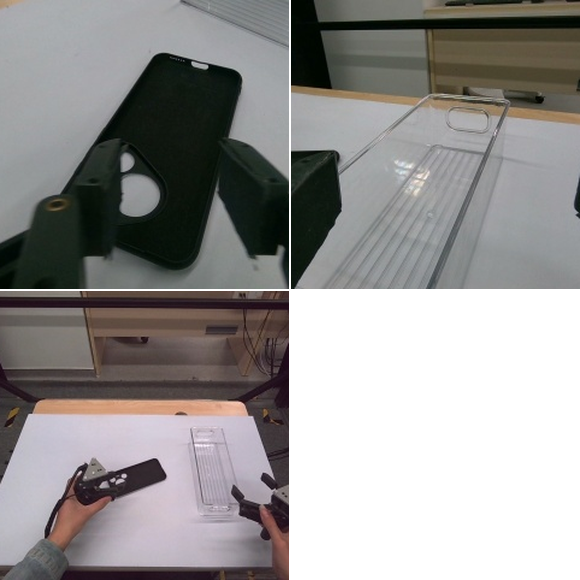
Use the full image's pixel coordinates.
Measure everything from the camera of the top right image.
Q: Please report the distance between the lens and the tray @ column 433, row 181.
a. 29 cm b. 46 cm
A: a
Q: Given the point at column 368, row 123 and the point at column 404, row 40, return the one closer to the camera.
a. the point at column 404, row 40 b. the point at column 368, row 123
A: b
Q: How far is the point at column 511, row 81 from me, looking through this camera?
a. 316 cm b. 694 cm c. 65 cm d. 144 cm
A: d
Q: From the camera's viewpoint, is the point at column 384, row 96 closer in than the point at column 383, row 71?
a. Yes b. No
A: a
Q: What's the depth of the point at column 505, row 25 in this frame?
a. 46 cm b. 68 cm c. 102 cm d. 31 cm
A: c
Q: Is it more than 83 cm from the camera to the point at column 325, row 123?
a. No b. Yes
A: a
